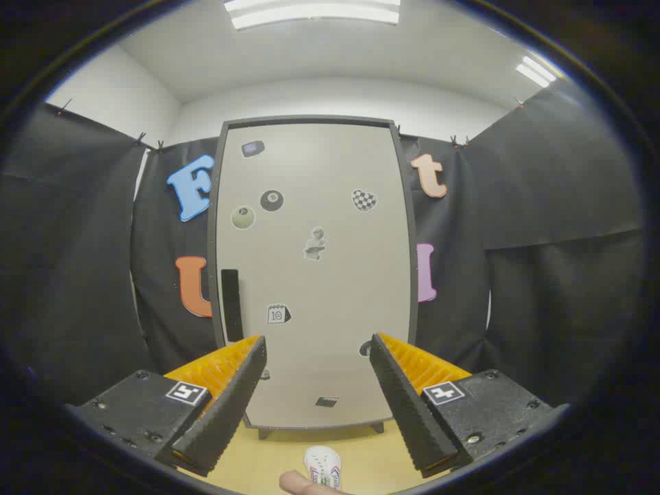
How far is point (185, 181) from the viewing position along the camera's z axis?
0.964 m

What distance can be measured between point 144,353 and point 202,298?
61.2 centimetres

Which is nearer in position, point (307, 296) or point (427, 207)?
point (307, 296)

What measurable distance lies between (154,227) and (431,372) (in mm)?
1310

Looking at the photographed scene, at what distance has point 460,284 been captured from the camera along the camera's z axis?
0.918 m

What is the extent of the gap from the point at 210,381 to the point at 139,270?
49.28 inches

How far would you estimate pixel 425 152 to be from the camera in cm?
100.6

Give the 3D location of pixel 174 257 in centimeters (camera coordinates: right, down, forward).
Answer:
(-77.5, 5.6, 91.4)

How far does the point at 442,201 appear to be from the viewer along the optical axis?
3.188 ft

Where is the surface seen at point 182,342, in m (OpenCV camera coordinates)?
(-0.755, 0.572, 0.854)

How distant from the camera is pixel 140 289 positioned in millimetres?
856

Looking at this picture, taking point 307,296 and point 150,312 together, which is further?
point 150,312

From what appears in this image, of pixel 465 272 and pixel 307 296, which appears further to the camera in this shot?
pixel 465 272

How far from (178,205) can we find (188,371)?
1173mm

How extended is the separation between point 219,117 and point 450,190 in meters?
1.661

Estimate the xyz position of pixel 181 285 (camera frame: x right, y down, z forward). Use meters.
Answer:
(-0.725, 0.216, 0.898)

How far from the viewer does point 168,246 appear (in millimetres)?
916

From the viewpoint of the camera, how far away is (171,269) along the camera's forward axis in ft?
2.966

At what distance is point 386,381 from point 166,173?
1436 millimetres

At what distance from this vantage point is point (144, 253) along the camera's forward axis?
88.4cm

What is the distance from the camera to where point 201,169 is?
98.2 cm
